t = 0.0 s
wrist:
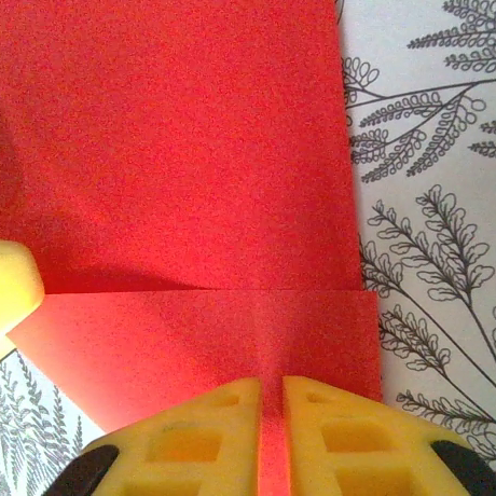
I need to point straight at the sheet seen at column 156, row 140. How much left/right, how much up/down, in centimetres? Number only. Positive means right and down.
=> (-3.0, -4.8)
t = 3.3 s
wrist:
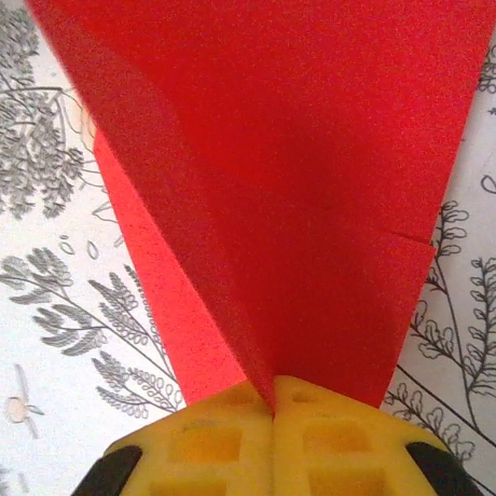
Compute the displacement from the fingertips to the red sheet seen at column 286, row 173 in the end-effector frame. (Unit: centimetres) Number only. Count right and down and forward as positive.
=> (0.3, -4.4, 2.4)
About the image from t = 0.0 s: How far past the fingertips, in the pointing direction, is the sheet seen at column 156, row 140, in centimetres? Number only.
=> 4.1
